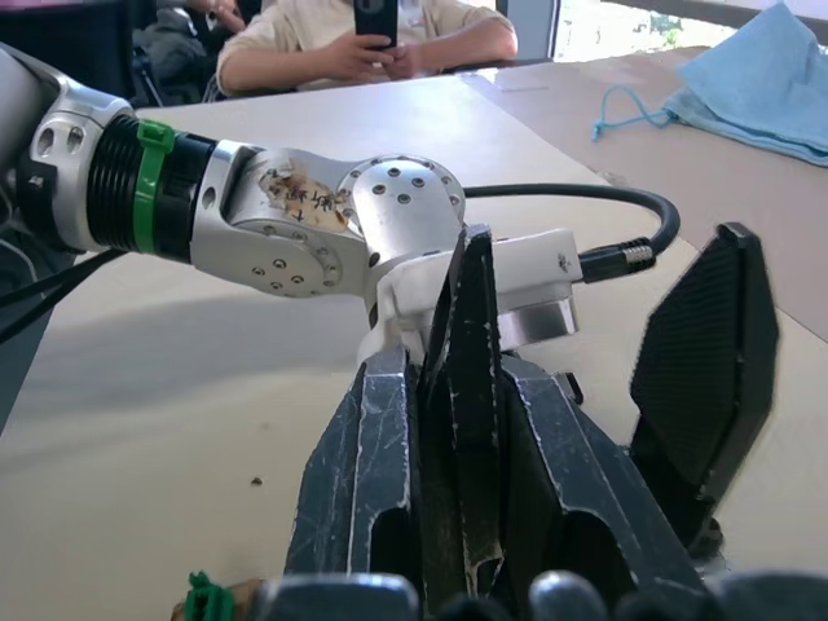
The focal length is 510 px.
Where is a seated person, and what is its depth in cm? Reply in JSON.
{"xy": [305, 62], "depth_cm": 92.1}
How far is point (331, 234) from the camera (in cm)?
21.2
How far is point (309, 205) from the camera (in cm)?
21.6
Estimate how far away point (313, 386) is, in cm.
23.5
